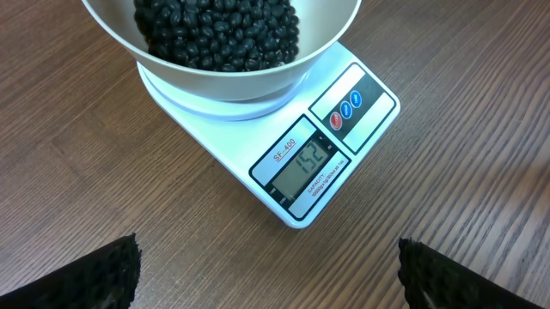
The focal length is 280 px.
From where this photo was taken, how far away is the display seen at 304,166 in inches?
8.7 inches
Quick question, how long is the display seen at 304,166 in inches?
2.0 inches
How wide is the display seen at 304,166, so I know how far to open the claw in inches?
0.8 inches
